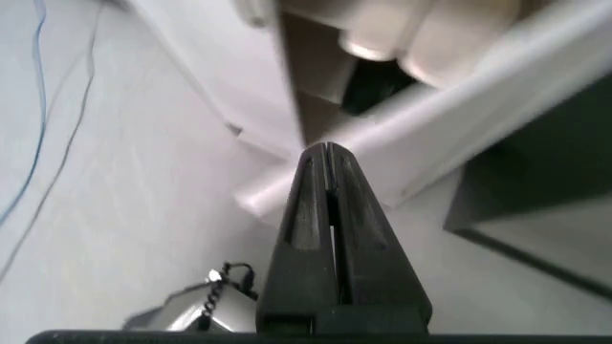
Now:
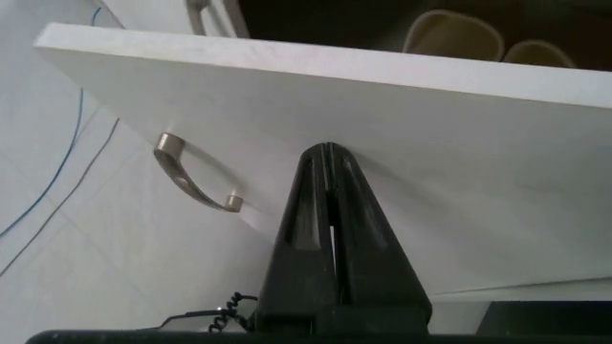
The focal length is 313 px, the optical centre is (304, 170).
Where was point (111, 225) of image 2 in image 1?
[108, 198]
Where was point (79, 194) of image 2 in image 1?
[67, 175]
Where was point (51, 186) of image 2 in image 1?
[33, 173]
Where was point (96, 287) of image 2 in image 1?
[108, 254]
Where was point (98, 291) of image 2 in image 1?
[112, 258]
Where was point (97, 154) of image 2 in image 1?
[74, 134]
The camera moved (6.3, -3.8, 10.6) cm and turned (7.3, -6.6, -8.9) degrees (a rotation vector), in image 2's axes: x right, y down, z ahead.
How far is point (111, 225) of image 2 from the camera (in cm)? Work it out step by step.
Match in image 1: (108, 198)
Lens distortion: small
Corrected for the turn = (108, 198) rotated by (-7.3, 6.6, 8.9) degrees = (148, 209)
Disparity in x = 148 - 111 = 37 px
Pixels from centre = 148 - 304 = -156 px
Depth = (focal length × move right - pixels from centre × move ahead) / disparity = (313 × 6.3 - (-156) × 10.6) / 37 = (1971.9 - (-1653.6)) / 37 = 3625.5 / 37 = 98.0 cm
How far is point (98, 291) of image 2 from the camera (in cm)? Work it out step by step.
Match in image 1: (112, 258)
Lens distortion: small
Corrected for the turn = (112, 258) rotated by (-7.3, 6.6, 8.9) degrees = (139, 268)
Disparity in x = 139 - 98 = 41 px
Pixels from centre = 139 - 304 = -165 px
Depth = (focal length × move right - pixels from centre × move ahead) / disparity = (313 × 6.3 - (-165) × 10.6) / 41 = (1971.9 - (-1749)) / 41 = 3720.9 / 41 = 90.8 cm
